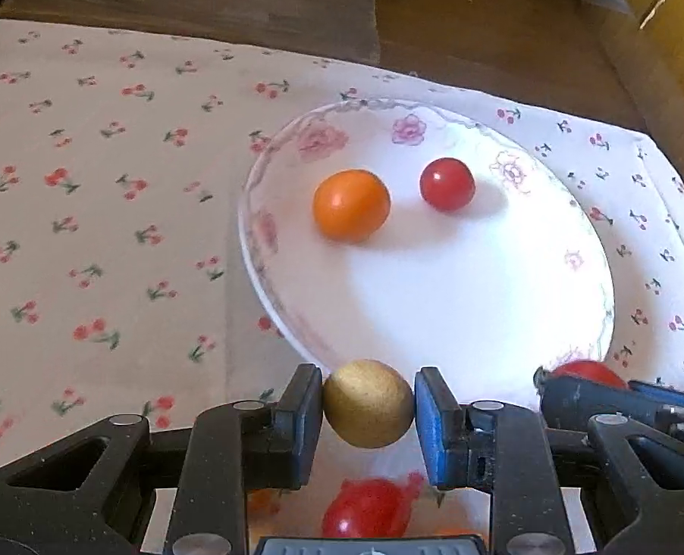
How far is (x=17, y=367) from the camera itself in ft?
0.66

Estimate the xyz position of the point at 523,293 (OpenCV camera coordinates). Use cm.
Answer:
(9.4, 0.9, 28.4)

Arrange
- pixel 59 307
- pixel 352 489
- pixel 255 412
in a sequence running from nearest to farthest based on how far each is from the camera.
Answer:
pixel 255 412, pixel 352 489, pixel 59 307

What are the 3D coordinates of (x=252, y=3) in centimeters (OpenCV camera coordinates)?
(-6.7, -19.8, 37.6)

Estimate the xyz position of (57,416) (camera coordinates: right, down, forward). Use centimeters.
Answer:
(-11.0, 5.4, 19.6)

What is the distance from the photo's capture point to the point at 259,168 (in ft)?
0.83

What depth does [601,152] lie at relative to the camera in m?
0.39

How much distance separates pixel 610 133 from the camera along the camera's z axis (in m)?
0.40

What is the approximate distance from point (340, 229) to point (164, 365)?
0.10 m

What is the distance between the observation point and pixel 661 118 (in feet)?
2.92

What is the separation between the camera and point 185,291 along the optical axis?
0.24m

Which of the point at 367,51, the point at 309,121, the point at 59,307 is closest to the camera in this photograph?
the point at 59,307

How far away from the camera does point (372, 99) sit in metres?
0.30

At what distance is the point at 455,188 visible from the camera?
0.947ft

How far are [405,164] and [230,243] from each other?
0.355ft

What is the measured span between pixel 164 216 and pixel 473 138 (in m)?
0.18

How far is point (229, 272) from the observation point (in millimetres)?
257

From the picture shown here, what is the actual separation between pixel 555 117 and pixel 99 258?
32.0 centimetres

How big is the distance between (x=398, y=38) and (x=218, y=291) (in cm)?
72.3

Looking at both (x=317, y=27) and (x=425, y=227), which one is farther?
(x=317, y=27)

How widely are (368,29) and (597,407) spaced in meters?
0.33

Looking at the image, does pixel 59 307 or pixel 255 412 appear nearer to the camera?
pixel 255 412

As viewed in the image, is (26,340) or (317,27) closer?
(26,340)
